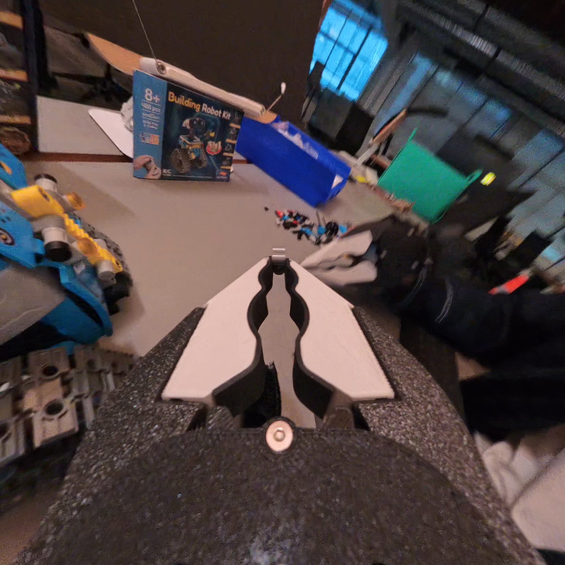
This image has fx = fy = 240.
Query: Judging by depth only, is the spot at (x=448, y=262) nearer to the viewer than the kit box at (x=186, y=140)?
Result: yes
Query: depth of the blue bin at (x=290, y=162) relative to the tan table at (x=189, y=232), how much more
Measure in cm. Use a full sentence.
Result: Seen from the camera, the blue bin at (x=290, y=162) lies further off than the tan table at (x=189, y=232) by about 26.4 cm.
Query: The dark sleeve at (x=458, y=308) is how far from the camera? Measure in cm. Use a full sentence.
Result: The distance from the camera to the dark sleeve at (x=458, y=308) is 37.7 cm.
Query: If you measured straight from the kit box at (x=186, y=140) to the tan table at (x=189, y=232) with a ruler, what would you get? Measure in cm. Use a full sentence.
Result: Measured point to point, the kit box at (x=186, y=140) and the tan table at (x=189, y=232) are 16.6 cm apart.
Query: What's the camera depth reading for the spot at (x=448, y=213)? Measure in cm. Use a full sentence.
Result: Seen from the camera, the spot at (x=448, y=213) lies at a depth of 119.8 cm.
Query: depth from camera for the spot at (x=538, y=251)
Measure in cm. Use a full sentence.
Result: The z-distance from the camera to the spot at (x=538, y=251) is 283.1 cm.
